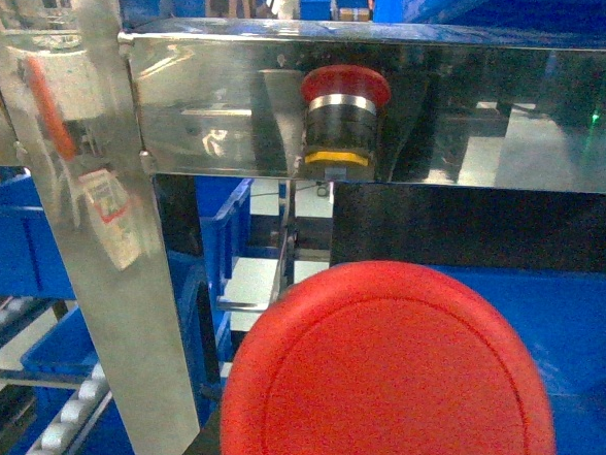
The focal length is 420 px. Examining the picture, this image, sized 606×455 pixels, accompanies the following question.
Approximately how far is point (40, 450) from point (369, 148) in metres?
0.501

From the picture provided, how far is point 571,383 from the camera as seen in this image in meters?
0.498

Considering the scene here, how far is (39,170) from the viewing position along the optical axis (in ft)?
0.401

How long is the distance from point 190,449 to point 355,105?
83mm

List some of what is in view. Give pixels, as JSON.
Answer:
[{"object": "shiny metal shelf rail", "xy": [220, 98]}, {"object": "red button", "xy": [389, 382]}]

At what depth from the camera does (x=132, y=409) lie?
0.574 ft

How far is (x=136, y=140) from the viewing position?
114 millimetres

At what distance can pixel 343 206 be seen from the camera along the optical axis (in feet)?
1.432

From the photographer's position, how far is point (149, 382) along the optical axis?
0.542ft

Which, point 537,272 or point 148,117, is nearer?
point 148,117

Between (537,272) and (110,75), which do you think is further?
(537,272)

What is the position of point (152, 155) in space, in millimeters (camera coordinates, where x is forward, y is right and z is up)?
(116, -42, 20)

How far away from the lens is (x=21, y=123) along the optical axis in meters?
0.113

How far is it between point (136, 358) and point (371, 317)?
12.5 cm

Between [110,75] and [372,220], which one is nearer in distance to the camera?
[110,75]

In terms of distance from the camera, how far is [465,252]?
0.447 meters

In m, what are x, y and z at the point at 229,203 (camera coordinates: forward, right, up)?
(0.723, -0.128, 0.041)

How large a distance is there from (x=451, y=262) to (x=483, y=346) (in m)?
0.413
